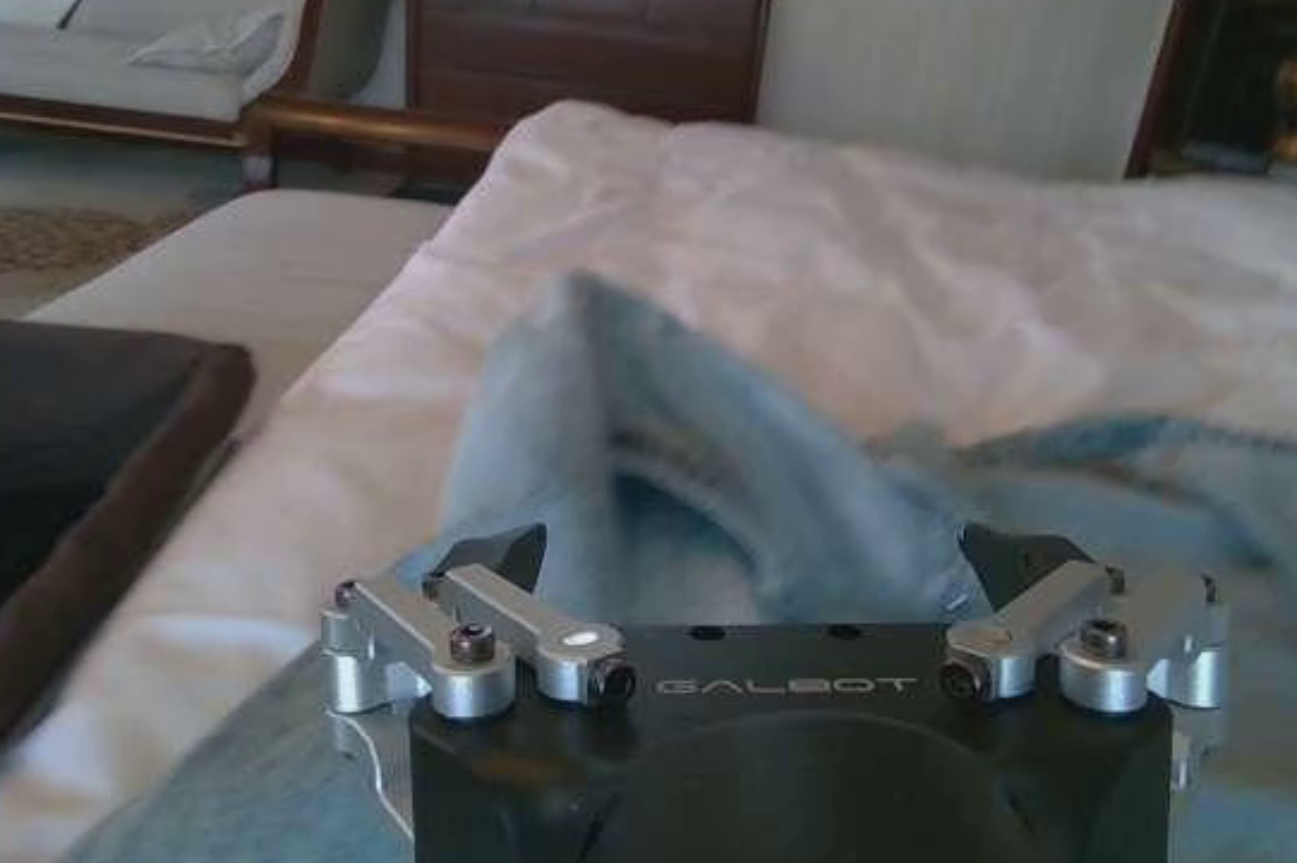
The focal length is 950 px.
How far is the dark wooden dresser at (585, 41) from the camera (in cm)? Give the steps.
Real size ~ 113.5 cm
Opposite edges: (408, 20), (761, 62)
Size in the image = sqrt((761 - 408)**2 + (62 - 20)**2) = 355 px
Depth = focal length * real size / size in the image = 950 * 113.5 / 355 = 303.7 cm
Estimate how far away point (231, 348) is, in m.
0.56
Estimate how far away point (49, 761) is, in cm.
30.2
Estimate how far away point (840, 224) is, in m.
1.15
